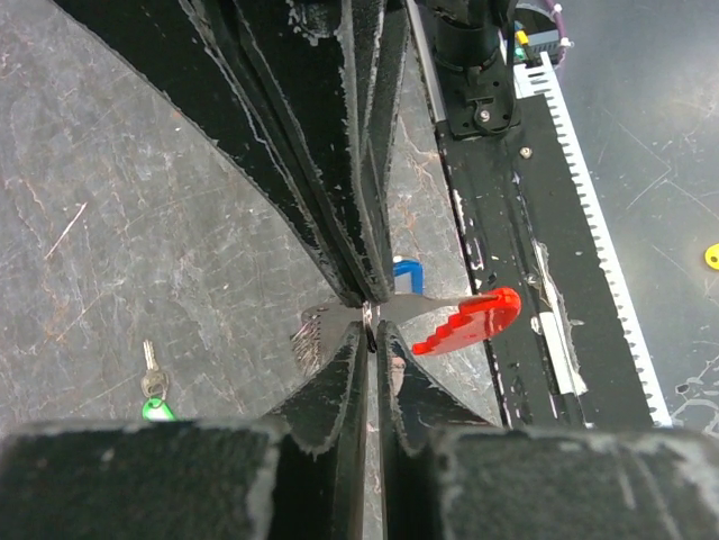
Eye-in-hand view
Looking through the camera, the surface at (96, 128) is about 54.2 cm away.
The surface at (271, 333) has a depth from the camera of 44.6 cm.
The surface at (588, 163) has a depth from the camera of 45.3 cm.
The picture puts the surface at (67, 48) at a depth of 58.3 cm.
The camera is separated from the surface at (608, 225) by 43.2 cm.
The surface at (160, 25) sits 7.7 cm from the camera.
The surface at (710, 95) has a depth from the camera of 45.6 cm.
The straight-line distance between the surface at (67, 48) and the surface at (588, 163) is 59.9 cm.
